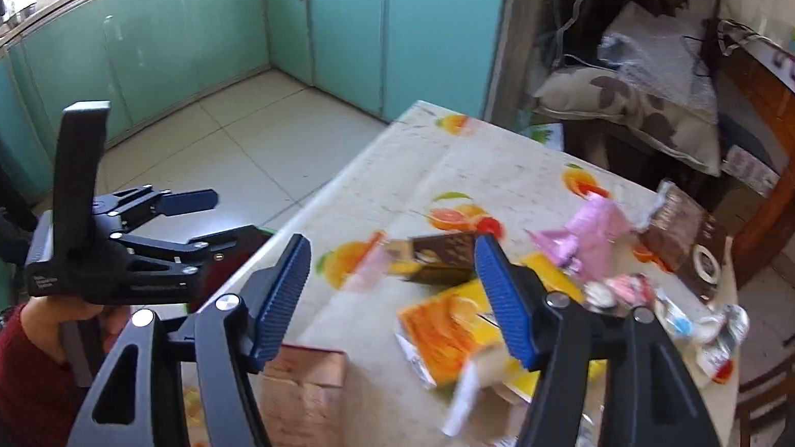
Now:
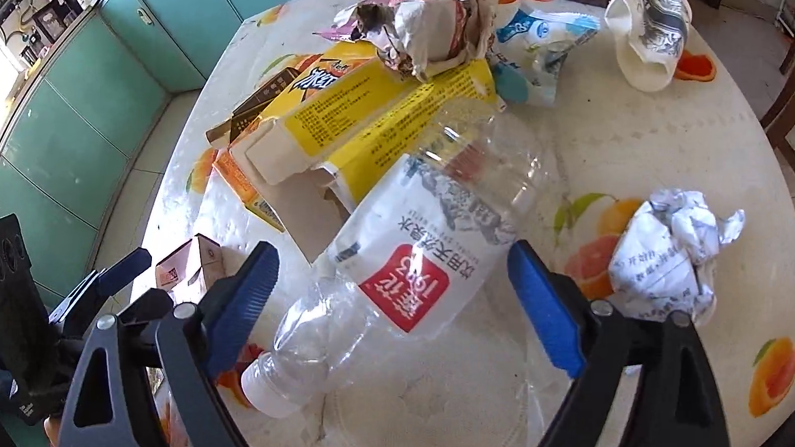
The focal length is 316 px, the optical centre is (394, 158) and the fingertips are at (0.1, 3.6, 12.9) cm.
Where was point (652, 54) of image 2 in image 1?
[704, 362]
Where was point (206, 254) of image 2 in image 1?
[343, 375]
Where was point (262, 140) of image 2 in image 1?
[491, 357]
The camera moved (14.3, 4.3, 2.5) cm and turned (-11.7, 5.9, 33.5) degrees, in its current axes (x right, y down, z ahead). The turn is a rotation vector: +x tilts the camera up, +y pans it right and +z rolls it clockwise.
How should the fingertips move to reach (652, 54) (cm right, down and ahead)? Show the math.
Same point in image 1: (704, 362)
Lens distortion: too large to triangulate
Depth: about 15.3 cm
Right of the camera: about 17.7 cm
Down from the camera: about -7.1 cm
Offset = (right, down, depth) - fingertips = (17.7, -7.1, 15.3) - (0.1, 3.6, 12.9) = (17.6, -10.7, 2.4) cm
Would closing now pinch that exact spot? no
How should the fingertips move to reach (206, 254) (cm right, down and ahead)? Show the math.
Same point in image 1: (343, 375)
Lens distortion: too large to triangulate
Depth: about 16.8 cm
Right of the camera: about -11.9 cm
Down from the camera: about 6.1 cm
Offset = (right, down, depth) - fingertips = (-11.9, 6.1, 16.8) - (0.1, 3.6, 12.9) = (-12.0, 2.5, 3.9) cm
Would closing now pinch that exact spot? no
